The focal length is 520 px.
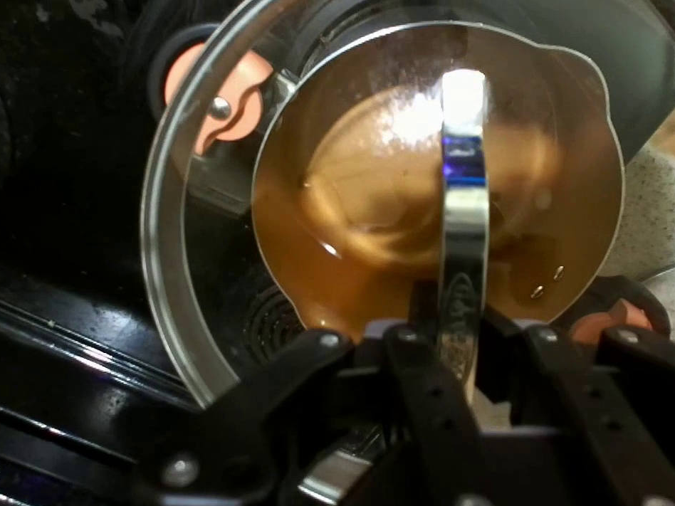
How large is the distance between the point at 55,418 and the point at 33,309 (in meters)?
0.119

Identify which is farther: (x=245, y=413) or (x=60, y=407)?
(x=60, y=407)

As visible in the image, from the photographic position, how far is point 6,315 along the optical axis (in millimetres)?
564

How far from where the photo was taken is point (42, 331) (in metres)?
0.571

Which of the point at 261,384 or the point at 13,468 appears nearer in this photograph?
the point at 261,384

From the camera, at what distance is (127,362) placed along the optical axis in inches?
23.00

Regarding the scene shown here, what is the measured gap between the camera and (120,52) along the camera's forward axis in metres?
0.425

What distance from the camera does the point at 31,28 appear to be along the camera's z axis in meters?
0.422

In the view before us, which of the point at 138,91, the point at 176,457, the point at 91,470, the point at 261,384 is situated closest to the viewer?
the point at 176,457

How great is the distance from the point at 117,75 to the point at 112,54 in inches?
0.66

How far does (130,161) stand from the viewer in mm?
470

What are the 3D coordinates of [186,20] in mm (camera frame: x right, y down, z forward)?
(-118, -181, 410)

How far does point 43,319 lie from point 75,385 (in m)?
0.079

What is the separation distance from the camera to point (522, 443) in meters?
0.091

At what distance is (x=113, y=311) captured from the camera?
0.554 m

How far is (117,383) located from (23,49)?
348 millimetres

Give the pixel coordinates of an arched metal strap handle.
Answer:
[465, 189]

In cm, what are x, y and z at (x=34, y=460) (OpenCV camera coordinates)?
(-27.6, 18.9, 47.8)

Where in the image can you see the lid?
(162, 233)
